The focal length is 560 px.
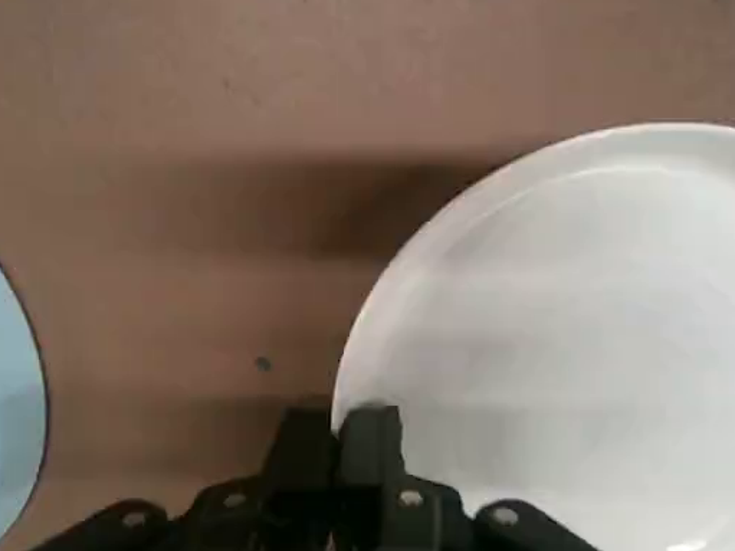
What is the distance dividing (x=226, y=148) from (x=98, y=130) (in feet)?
0.124

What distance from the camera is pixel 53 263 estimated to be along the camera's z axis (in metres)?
0.174

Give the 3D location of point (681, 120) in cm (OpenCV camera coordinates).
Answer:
(9.1, -4.5, 15.8)

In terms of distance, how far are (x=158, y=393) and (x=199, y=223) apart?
0.195ft

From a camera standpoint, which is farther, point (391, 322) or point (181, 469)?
point (181, 469)

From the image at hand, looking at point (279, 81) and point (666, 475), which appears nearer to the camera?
point (279, 81)

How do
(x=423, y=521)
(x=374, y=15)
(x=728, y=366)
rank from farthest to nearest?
1. (x=728, y=366)
2. (x=374, y=15)
3. (x=423, y=521)

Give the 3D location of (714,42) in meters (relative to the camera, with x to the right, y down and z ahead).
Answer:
(0.098, -0.066, 0.152)

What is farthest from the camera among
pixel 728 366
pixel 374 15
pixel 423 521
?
pixel 728 366

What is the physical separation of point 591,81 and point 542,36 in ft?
0.063

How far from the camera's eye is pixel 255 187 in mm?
166

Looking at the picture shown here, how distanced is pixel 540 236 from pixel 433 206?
0.033 meters

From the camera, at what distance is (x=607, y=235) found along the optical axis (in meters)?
0.163

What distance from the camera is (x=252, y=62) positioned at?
6.18 inches

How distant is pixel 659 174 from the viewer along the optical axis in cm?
15.4

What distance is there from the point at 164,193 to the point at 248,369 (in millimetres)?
61

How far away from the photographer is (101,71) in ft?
0.520

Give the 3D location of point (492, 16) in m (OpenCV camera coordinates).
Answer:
(0.035, -0.072, 0.152)

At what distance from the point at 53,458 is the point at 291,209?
12.1 centimetres

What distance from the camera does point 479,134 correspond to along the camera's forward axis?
161 millimetres

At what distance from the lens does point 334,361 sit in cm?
18.1

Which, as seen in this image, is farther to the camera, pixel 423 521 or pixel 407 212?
pixel 407 212

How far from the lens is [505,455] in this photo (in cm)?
18.5
